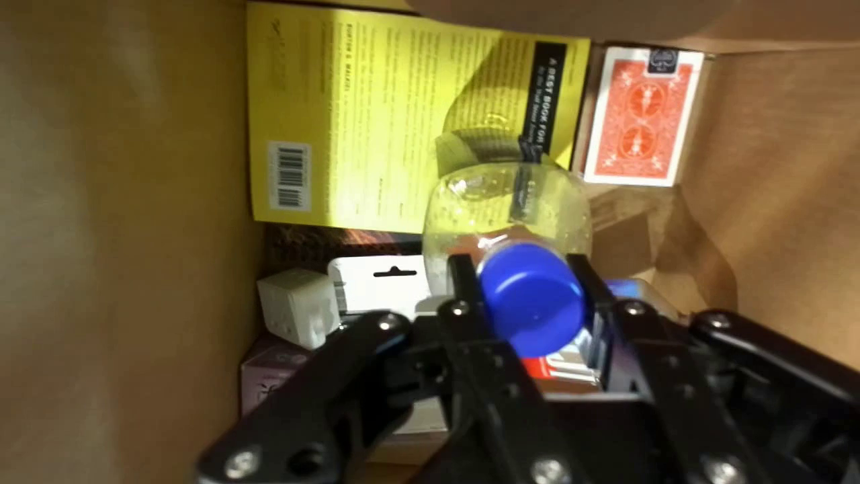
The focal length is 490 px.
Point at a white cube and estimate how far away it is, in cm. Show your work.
Position in the image: (299, 306)
Opposite edges: (292, 268), (307, 348)
Apparent size = √((307 − 292)² + (348 − 268)²) = 81 px
Physical size ≈ 6.0 cm
Depth = focal length × physical size / apparent size = 490 × 6.0 / 81 = 36.3 cm
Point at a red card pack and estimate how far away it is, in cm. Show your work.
Position in the image: (641, 114)
Opposite edges: (595, 108), (688, 125)
Apparent size = √((688 − 595)² + (125 − 108)²) = 95 px
Physical size ≈ 6.8 cm
Depth = focal length × physical size / apparent size = 490 × 6.8 / 95 = 35.1 cm
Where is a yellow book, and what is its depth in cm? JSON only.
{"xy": [404, 114], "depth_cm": 31.4}
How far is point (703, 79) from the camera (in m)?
0.338
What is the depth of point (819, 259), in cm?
23.8
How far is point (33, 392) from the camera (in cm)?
15.4
